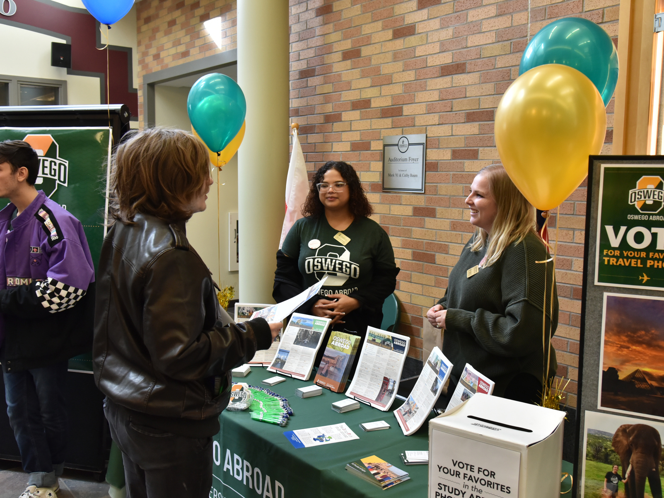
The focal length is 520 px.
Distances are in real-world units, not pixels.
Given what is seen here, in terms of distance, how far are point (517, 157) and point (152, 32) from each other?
5853 mm

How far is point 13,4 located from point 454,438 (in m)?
6.97

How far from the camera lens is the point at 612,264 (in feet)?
3.92

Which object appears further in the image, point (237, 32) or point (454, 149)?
point (237, 32)

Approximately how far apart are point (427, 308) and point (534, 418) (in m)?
2.34

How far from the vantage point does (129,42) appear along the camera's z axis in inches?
250

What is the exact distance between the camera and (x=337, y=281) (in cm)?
244

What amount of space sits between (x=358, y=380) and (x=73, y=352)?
140cm

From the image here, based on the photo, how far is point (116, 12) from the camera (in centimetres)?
297

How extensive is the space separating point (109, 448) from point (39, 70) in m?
5.17

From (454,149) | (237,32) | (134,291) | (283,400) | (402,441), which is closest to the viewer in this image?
(134,291)

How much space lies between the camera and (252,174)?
3.86 m

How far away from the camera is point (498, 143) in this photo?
4.60 feet

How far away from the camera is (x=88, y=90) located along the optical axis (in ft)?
21.4

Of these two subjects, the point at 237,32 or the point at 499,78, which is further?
the point at 237,32

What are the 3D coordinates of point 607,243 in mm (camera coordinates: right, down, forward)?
(643, -12, 1200)

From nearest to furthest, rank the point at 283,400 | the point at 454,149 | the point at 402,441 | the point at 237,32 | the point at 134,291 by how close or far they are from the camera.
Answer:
the point at 134,291 < the point at 402,441 < the point at 283,400 < the point at 454,149 < the point at 237,32

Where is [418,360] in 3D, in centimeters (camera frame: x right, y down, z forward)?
(59, 77, 358)

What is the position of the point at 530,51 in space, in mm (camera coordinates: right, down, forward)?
(716, -712, 1859)

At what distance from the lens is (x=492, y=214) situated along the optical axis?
5.84 ft

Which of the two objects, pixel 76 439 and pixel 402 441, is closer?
pixel 402 441

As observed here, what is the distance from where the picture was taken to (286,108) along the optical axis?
397 cm

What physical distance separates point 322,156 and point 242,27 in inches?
43.9
